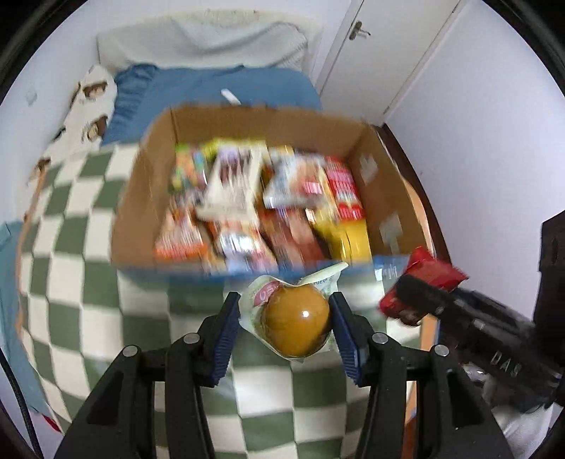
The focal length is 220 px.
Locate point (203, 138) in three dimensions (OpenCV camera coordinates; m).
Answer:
(-0.130, -0.160, 0.311)

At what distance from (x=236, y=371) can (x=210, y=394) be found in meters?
0.05

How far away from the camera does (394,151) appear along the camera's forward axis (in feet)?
5.94

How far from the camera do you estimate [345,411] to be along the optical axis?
23.5cm

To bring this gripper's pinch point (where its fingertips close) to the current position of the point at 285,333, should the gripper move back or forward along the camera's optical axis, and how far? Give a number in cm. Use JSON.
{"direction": "back", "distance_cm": 2.5}

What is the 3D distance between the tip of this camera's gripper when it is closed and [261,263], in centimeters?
12.2

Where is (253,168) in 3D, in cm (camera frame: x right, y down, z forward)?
(-3.8, -8.9, 27.0)

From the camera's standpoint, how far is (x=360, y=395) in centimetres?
24.5

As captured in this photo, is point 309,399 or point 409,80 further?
point 409,80

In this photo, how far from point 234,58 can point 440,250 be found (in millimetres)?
2099

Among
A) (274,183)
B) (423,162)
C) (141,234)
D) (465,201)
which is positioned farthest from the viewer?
(423,162)

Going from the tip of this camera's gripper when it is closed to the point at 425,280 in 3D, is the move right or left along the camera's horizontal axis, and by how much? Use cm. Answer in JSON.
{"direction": "right", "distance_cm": 10.0}

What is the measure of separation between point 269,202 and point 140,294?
212 mm

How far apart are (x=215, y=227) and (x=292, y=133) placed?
0.20 meters

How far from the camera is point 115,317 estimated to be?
0.705 ft

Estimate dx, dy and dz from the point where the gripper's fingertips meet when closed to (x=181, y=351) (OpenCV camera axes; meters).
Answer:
(-0.040, 0.011, -0.060)

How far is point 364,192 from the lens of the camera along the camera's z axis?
343 mm

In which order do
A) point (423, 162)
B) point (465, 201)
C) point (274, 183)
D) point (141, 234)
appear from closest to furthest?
point (141, 234) → point (274, 183) → point (465, 201) → point (423, 162)

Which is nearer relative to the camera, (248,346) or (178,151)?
(248,346)

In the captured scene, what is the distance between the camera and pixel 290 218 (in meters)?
0.27

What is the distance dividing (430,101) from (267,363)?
2.11m

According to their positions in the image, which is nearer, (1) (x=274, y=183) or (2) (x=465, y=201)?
(1) (x=274, y=183)

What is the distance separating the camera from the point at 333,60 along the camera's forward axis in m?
1.22

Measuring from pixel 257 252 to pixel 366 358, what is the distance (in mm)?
191

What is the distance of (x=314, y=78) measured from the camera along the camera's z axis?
137.3 centimetres

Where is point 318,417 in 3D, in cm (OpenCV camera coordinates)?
(5.0, 26.0, 22.9)

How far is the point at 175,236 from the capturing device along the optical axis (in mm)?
243
